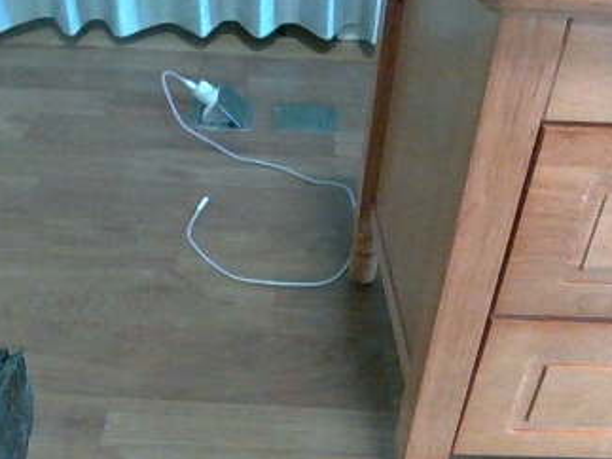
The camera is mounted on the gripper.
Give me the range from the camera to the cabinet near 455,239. The camera is 19.9 in from the cabinet near 455,239.
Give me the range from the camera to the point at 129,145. The camera is 51.6 in from the point at 129,145.
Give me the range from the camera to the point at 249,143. The camera is 53.2 in from the point at 249,143.
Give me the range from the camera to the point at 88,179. The camera is 47.2 in from the point at 88,179.
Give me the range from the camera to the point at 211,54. The camera is 67.7 in from the point at 211,54.
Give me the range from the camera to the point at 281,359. The camera is 34.9 in from the point at 281,359.
